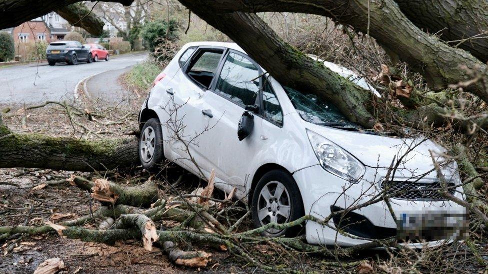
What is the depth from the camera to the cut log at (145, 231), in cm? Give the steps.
Edges: (120, 214), (156, 241)
Physical size parallel to the image plane ≈ 35.1 cm
Size in the image = √((156 − 120)² + (241 − 214)²) = 45 px
Focal length ≈ 540 px
Distance from the camera = focal length × physical size ÷ size in the image = 540 × 35.1 ÷ 45 = 421.2 cm
